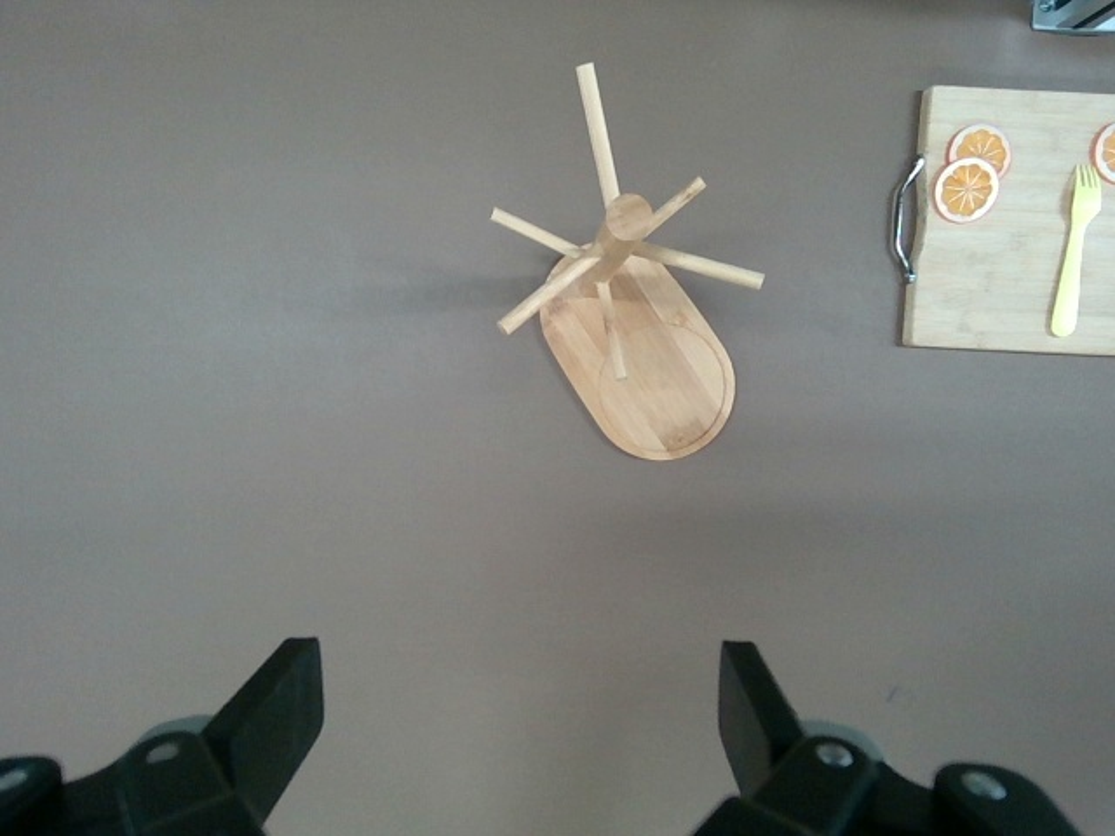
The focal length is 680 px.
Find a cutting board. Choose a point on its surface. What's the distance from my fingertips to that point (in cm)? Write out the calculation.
Where the fingertips would meet: pixel (520, 680), depth: about 16.4 cm
Cutting board: pixel (981, 295), depth: about 63.3 cm
Forward = object depth - fingertip depth = 63.3 - 16.4 = 46.9 cm
Right of the fingertips: about 40.6 cm
Down from the fingertips: about -18.5 cm
Total distance = sqrt(forward^2 + right^2 + down^2) = sqrt(46.9^2 + 40.6^2 + (-18.5)^2) = 64.7 cm
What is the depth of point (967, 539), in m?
0.670
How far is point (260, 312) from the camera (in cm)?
62.5
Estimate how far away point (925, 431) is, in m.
0.659
